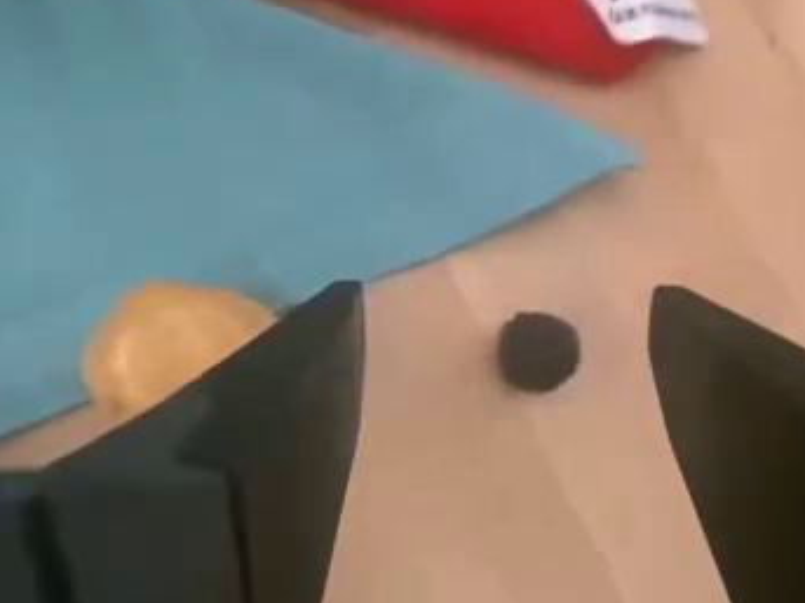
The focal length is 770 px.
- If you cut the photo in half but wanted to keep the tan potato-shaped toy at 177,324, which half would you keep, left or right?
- left
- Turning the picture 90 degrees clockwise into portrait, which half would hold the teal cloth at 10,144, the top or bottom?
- top
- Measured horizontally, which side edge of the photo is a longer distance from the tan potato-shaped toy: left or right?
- right
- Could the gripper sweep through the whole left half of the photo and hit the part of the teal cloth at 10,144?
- yes
